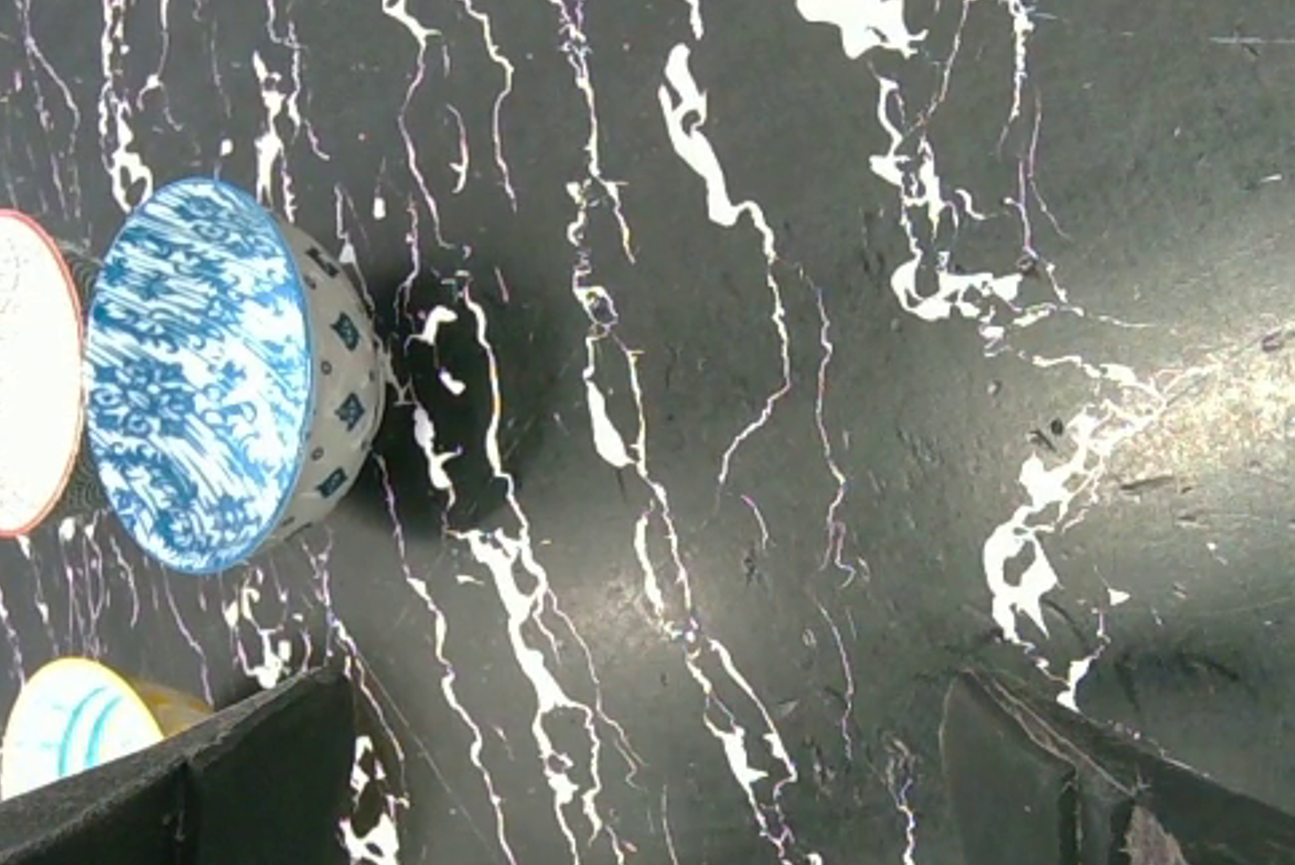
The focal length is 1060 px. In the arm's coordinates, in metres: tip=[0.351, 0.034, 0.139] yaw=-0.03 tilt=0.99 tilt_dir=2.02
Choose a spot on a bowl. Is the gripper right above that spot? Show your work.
Bowl: pixel (236, 386)
Spot straight below the gripper: (956, 623)
Offset right in the picture ≈ -0.253 m
Offset up in the picture ≈ 0.070 m
Picture right, in the arm's axes = (cos(yaw), sin(yaw)) = (cos(-0.03), sin(-0.03)) = (1.000, -0.030)
Picture up, in the arm's axes = (-sin(yaw), cos(yaw)) = (0.030, 1.000)
Move = offset right · picture right + offset up · picture up = -0.253 · (1.000, -0.030) + 0.070 · (0.030, 1.000) = (-0.251, 0.078) m
New position = tip + move = (0.351, 0.034) + (-0.251, 0.078) = (0.100, 0.112) m
Distance to move = √((-0.251)² + 0.078²) = 0.263 m
Lined up (within 0.02 m)? 0.263 ≥ 0.02, so no
